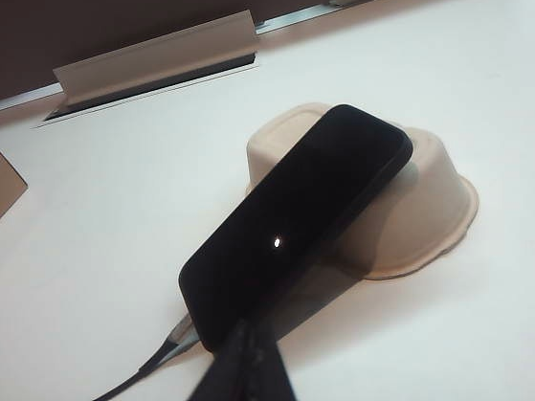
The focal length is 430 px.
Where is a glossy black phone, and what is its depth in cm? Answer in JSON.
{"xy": [282, 229], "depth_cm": 25.4}
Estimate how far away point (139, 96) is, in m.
0.69
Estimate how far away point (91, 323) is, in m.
0.31
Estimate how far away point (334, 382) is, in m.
0.22
